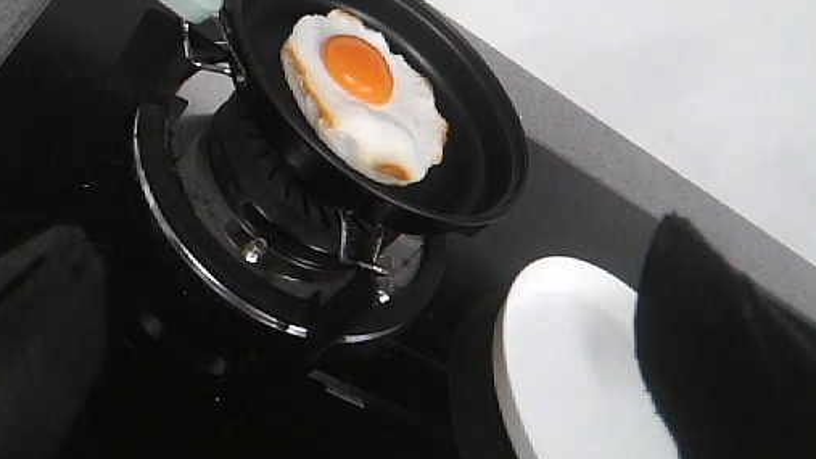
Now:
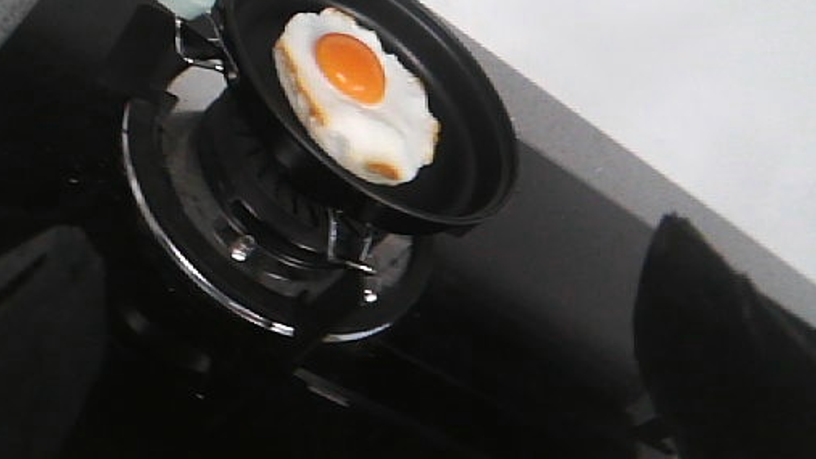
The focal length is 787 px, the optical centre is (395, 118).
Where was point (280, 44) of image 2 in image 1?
[288, 46]
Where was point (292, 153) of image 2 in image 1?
[301, 155]
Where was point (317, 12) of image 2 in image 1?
[324, 13]
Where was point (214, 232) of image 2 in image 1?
[227, 235]
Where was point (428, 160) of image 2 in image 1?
[437, 160]
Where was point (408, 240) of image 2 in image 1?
[419, 240]
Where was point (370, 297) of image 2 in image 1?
[384, 297]
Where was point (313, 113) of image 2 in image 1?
[321, 115]
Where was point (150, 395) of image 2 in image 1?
[165, 398]
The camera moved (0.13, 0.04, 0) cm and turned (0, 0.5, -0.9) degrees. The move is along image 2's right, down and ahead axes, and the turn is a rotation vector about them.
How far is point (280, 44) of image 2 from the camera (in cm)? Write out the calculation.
Same point in image 1: (288, 46)
Lens distortion: small
Without the rotation = (288, 46) rotated by (0, -0.5, 0.9) degrees = (282, 44)
Shift in x = 282 - 280 = 2 px, too small to triangulate
Depth by eye ≈ 36.1 cm
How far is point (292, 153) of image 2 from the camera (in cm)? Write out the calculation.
Same point in image 1: (301, 155)
Lens distortion: small
Without the rotation = (301, 155) rotated by (0, -0.5, 0.9) degrees = (293, 154)
Shift in x = 293 - 292 = 1 px, too small to triangulate
Depth by eye ≈ 30.9 cm
